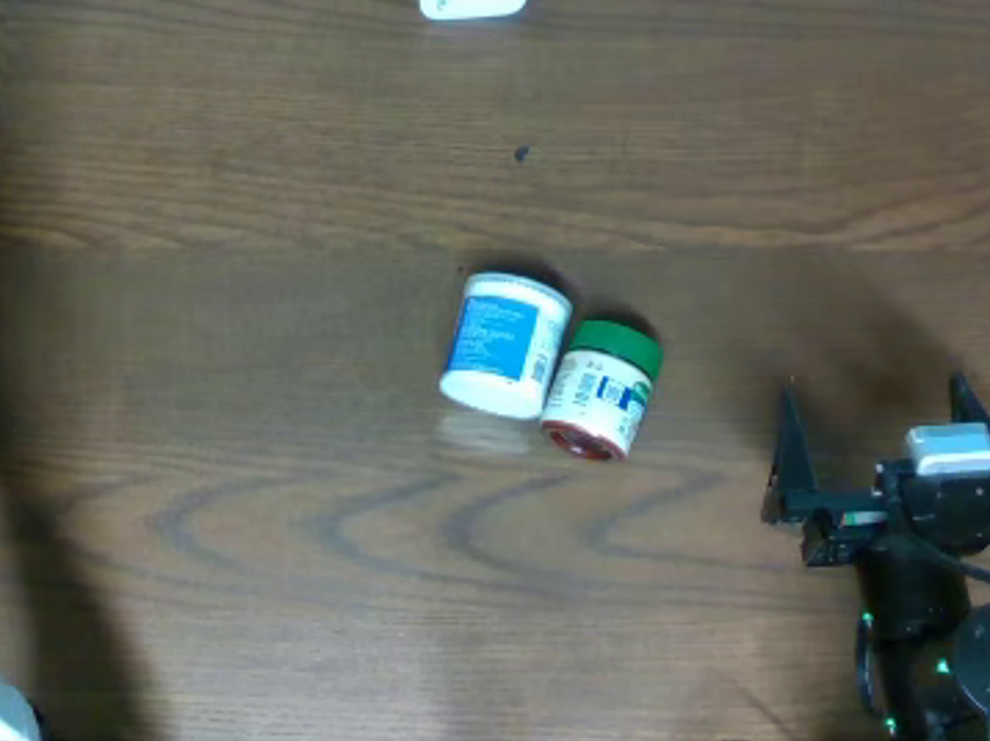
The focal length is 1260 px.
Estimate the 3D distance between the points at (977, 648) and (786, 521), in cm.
15.1
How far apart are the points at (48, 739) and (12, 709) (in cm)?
3.7
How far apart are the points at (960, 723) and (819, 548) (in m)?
0.127
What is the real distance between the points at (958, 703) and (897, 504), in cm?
12.2
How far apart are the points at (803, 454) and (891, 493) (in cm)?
5.1
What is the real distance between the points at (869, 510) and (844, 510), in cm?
1.3
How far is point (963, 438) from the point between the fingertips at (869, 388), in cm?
6.1
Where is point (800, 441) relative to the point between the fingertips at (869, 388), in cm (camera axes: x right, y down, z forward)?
-5.2, 2.9, -3.3
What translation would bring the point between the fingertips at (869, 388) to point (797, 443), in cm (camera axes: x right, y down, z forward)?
-5.4, 3.0, -3.5
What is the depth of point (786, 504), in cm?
70.6
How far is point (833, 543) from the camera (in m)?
0.708
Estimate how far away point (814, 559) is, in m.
0.738
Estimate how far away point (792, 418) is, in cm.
74.3
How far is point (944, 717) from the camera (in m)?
0.631
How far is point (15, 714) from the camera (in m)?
0.690
